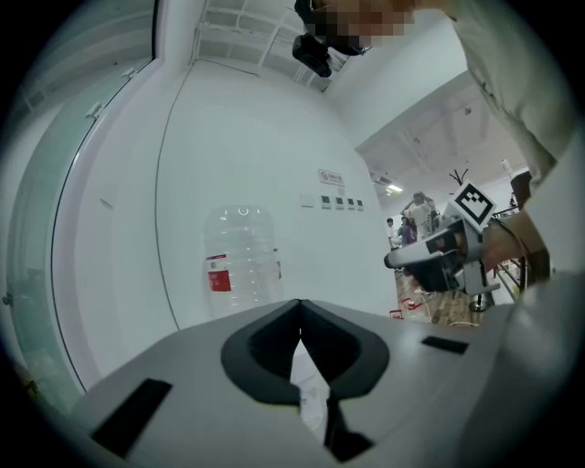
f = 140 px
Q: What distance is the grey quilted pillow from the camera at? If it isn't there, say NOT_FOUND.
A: NOT_FOUND
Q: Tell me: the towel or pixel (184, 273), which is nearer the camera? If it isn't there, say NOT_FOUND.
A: NOT_FOUND
